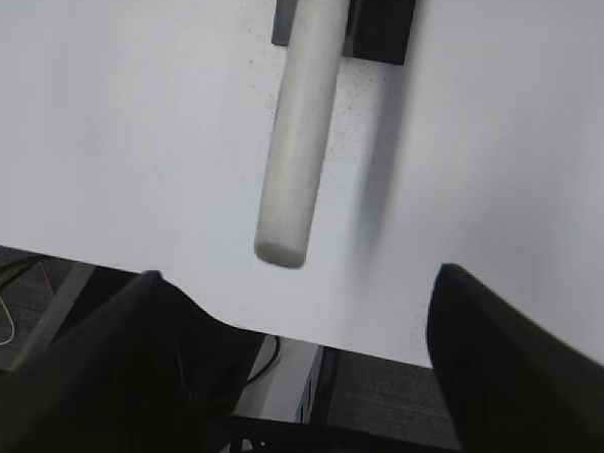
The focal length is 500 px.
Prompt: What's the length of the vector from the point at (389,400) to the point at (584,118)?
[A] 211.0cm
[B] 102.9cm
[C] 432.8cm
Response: B

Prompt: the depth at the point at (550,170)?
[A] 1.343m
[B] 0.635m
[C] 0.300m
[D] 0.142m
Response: C

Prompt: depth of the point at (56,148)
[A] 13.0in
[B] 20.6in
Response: A

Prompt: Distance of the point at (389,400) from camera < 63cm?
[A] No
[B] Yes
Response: A

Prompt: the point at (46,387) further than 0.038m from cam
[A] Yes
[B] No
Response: A

